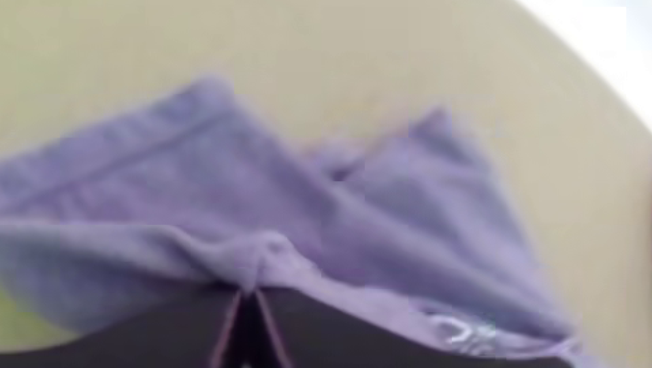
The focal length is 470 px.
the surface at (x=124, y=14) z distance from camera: 22cm
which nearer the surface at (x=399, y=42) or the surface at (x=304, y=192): The surface at (x=304, y=192)
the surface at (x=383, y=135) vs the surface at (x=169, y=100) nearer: The surface at (x=169, y=100)
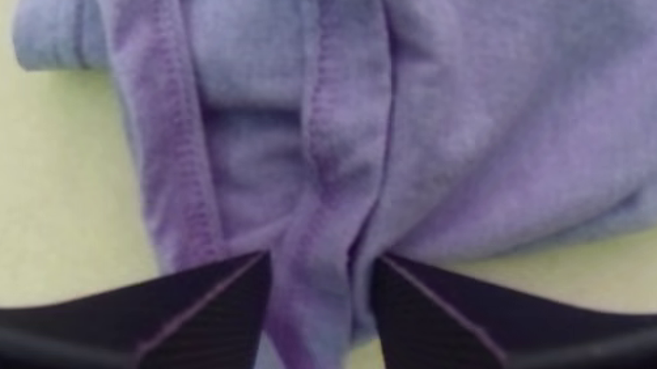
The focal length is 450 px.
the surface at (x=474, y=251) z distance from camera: 12cm
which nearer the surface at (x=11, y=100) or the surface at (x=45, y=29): The surface at (x=45, y=29)
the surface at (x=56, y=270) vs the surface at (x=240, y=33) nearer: The surface at (x=240, y=33)
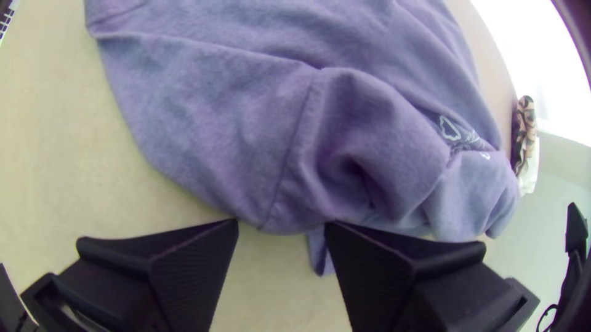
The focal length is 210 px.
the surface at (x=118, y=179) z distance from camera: 10cm
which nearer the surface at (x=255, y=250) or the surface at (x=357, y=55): The surface at (x=357, y=55)
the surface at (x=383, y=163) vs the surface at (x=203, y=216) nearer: The surface at (x=383, y=163)
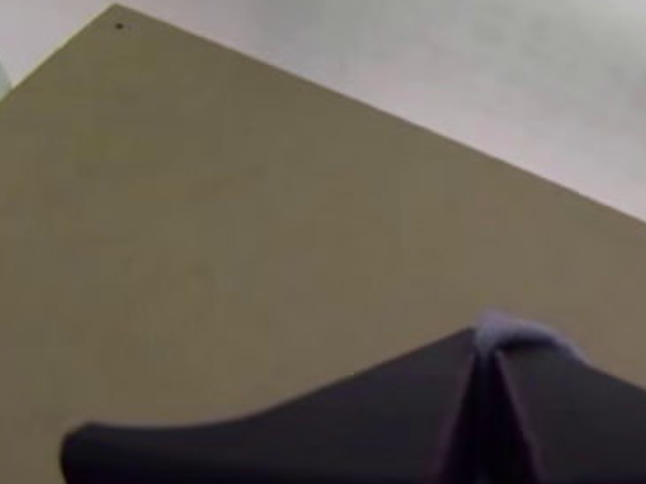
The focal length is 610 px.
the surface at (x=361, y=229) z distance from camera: 37cm
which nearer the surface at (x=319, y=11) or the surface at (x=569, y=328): The surface at (x=569, y=328)
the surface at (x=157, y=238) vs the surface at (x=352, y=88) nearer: The surface at (x=157, y=238)
